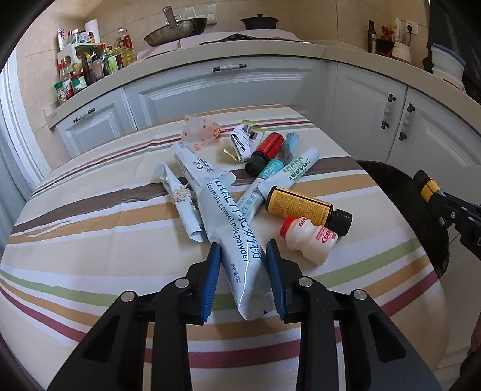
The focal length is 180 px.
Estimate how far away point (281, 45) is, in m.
0.473
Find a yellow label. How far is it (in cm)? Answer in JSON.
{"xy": [304, 207], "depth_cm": 13.5}
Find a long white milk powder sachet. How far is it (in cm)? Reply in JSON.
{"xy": [231, 217], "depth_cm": 12.6}
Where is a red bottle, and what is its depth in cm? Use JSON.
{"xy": [266, 150], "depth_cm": 19.5}
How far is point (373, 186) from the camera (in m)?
0.172
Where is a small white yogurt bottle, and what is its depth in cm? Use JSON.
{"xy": [306, 237], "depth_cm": 11.9}
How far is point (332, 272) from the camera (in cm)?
11.6
